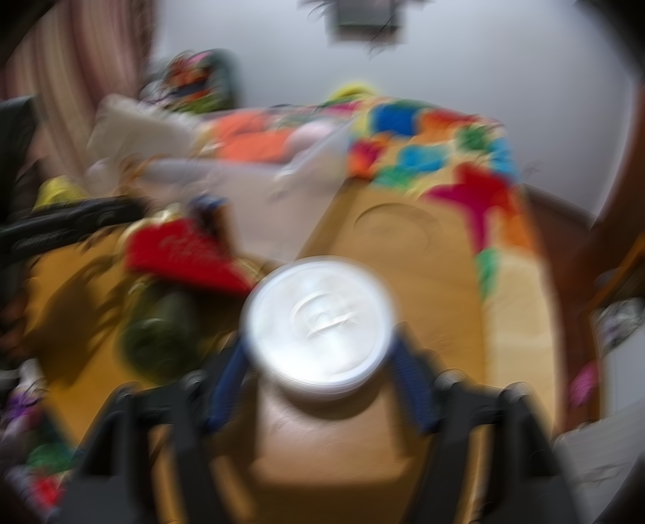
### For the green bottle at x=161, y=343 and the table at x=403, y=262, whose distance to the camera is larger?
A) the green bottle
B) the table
B

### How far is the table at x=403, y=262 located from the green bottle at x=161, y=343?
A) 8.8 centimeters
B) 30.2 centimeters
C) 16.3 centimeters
C

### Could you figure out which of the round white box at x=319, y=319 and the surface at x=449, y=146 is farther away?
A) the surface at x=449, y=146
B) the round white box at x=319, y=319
A

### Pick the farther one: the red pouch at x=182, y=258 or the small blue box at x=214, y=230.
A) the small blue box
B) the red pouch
A

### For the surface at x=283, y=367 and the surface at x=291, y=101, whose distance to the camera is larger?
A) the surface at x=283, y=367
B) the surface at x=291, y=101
B

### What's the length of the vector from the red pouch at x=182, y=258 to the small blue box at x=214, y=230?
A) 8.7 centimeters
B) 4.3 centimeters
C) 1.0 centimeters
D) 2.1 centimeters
B

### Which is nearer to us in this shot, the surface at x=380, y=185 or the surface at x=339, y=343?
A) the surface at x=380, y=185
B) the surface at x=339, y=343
B

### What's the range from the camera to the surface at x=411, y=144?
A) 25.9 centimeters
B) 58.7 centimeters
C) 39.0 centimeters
B

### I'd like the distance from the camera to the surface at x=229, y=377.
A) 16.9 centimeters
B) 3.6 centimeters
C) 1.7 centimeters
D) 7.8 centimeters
D

